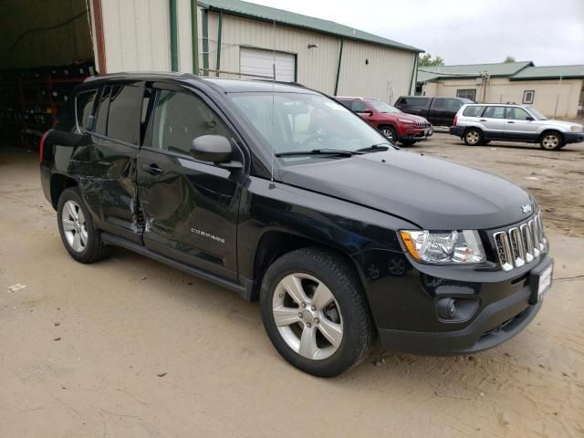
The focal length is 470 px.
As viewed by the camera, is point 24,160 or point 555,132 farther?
point 555,132

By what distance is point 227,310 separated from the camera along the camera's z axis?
3736 millimetres

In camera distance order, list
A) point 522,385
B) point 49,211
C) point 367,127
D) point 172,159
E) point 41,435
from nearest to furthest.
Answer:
point 41,435 < point 522,385 < point 172,159 < point 367,127 < point 49,211

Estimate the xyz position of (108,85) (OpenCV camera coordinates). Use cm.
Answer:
(-166, -121, 423)

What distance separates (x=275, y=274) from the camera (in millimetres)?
2900

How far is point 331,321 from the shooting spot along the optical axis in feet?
9.02

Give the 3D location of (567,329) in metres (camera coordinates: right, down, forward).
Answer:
(2.07, 0.83, 3.51)

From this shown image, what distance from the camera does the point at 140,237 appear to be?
384 centimetres

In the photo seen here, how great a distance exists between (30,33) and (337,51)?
1240 centimetres

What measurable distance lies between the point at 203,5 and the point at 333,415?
1510 centimetres

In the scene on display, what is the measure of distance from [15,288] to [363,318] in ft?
10.4

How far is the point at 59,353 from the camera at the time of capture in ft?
10.1

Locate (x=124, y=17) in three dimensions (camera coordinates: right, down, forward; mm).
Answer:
(-2770, -3328, 7730)

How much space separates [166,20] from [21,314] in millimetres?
6411

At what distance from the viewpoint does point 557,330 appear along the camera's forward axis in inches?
138

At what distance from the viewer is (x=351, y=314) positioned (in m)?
2.57

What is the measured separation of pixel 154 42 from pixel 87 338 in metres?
6.46

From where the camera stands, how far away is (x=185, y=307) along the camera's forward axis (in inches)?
148

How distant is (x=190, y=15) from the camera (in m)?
8.70

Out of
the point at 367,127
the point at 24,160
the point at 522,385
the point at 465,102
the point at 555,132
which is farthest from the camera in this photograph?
the point at 465,102

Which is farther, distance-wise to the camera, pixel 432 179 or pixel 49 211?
pixel 49 211

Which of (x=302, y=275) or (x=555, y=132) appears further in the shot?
(x=555, y=132)

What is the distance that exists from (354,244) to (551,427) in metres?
1.42
